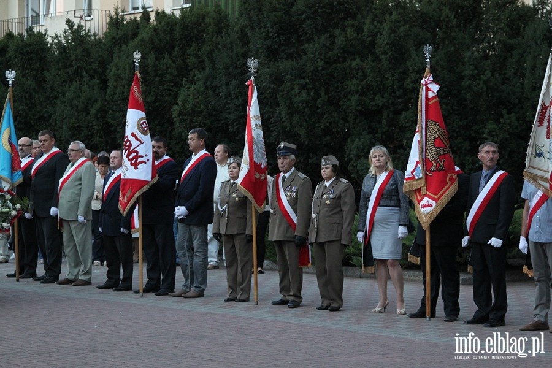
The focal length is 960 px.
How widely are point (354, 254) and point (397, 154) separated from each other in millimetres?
1835

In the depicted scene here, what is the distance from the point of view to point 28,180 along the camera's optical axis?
15.6 m

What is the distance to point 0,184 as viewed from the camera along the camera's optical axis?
14.9 meters

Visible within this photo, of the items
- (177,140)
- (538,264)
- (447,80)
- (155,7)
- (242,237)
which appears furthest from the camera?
(155,7)

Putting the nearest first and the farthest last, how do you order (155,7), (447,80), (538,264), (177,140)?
(538,264) < (447,80) < (177,140) < (155,7)

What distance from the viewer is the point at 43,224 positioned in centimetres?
1534

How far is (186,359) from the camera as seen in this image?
8.30m

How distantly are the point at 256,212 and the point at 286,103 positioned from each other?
5060mm

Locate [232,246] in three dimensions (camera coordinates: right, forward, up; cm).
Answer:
(-59, 1287, -84)

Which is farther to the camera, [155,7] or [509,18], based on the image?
[155,7]

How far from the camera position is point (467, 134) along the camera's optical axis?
15906 mm

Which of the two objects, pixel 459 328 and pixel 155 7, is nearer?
pixel 459 328

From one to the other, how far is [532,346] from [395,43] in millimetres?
8293

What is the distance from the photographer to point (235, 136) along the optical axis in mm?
19500

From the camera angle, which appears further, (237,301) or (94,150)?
(94,150)

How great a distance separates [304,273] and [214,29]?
22.3 feet

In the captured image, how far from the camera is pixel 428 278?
428 inches

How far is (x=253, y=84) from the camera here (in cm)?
1270

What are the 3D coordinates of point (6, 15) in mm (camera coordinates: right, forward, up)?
(-9303, 33062, 5831)

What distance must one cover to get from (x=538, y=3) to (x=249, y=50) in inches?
219

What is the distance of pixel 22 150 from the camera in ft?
53.7

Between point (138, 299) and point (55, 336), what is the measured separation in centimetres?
334

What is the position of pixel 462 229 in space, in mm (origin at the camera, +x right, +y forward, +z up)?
(2131, 10969, -523)
